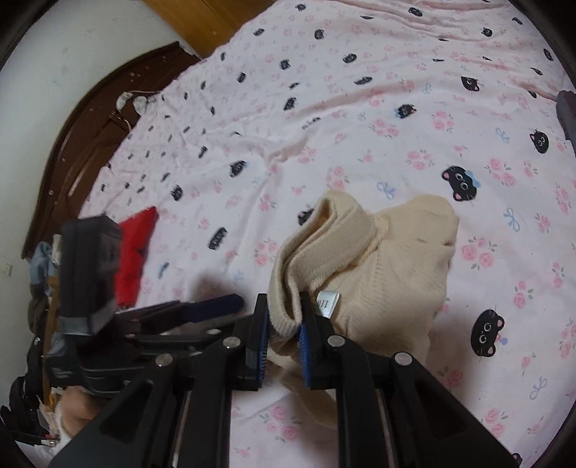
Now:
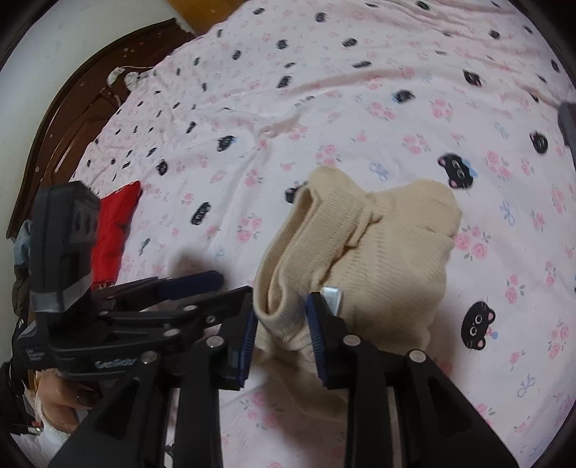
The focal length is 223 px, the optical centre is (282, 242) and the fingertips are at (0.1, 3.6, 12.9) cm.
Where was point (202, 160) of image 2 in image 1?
[216, 185]
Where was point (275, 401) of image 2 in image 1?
[294, 414]
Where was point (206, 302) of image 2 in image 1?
[229, 326]
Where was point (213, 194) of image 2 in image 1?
[229, 219]
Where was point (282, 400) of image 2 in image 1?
[299, 413]
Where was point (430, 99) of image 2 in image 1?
[431, 111]
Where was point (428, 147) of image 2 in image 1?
[432, 162]
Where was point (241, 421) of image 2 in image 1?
[260, 434]
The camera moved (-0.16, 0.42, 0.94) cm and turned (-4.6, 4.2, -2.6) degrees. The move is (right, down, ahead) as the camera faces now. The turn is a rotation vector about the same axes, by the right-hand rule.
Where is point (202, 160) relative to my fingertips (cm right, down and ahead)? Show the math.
Match in image 1: (216, 185)
Lens distortion: small
Without the rotation = (216, 185) rotated by (4.6, -4.2, 2.6) degrees = (199, 160)
Parallax in x = 199 - 202 = -3 px, too small to triangulate
Estimated depth ≈ 29.7 cm
Right of the camera ≈ -11.7 cm
Down from the camera ≈ -12.1 cm
Offset = (right, down, depth) - fingertips = (-11.7, -12.1, 29.7) - (0.1, 3.6, 12.9) = (-11.8, -15.7, 16.8) cm
Between the fingers? no
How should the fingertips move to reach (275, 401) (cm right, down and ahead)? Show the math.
Match in image 1: (294, 414)
Lens distortion: too large to triangulate
Estimated depth ≈ 12.1 cm
Right of the camera ≈ -0.4 cm
Down from the camera ≈ 10.6 cm
Offset = (right, down, depth) - fingertips = (-0.4, 10.6, 12.1) - (0.1, 3.6, 12.9) = (-0.5, 7.0, -0.8) cm
Between the fingers? no
